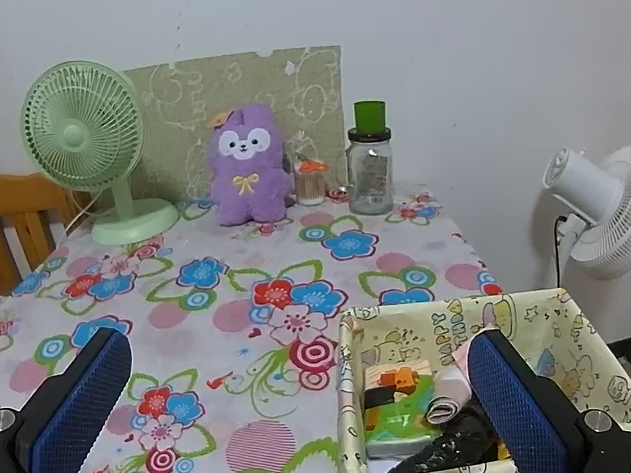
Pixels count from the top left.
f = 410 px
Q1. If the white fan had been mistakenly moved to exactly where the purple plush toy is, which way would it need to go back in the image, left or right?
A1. right

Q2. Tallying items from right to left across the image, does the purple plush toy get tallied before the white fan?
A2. no

